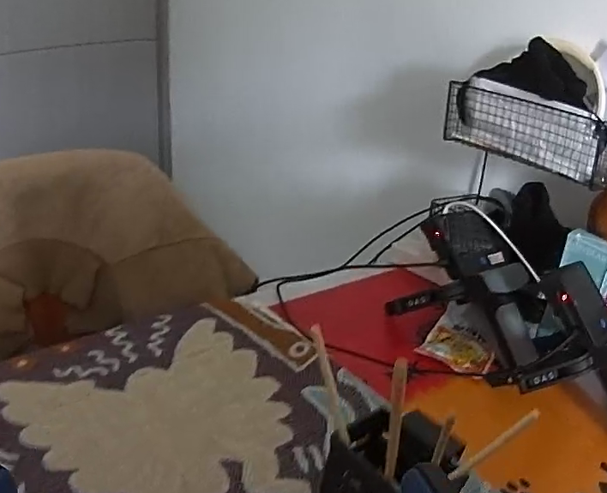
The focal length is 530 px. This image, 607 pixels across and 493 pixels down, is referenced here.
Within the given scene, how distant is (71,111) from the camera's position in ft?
5.213

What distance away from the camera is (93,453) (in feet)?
1.313

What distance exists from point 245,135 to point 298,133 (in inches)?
9.30

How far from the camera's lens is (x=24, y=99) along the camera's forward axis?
1.463 metres

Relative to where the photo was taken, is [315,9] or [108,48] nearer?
[315,9]

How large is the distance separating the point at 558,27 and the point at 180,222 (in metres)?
0.678

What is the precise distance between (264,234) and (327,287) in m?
0.796

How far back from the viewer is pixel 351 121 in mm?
1160

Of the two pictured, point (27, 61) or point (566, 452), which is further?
point (27, 61)

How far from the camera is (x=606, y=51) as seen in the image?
2.222 feet

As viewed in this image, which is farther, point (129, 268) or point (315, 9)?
point (315, 9)

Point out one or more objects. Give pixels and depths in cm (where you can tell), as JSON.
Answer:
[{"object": "tan chair", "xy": [48, 249], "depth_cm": 66.8}, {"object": "wire rack", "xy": [537, 129]}]

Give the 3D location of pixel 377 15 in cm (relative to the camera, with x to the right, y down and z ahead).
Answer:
(16.9, -48.1, 102.4)

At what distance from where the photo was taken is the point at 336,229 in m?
1.273

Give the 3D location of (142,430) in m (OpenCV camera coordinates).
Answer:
(-0.141, 0.163, 0.433)

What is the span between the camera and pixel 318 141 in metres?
1.258

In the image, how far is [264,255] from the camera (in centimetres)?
152.7

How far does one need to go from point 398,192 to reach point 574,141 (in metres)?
0.494
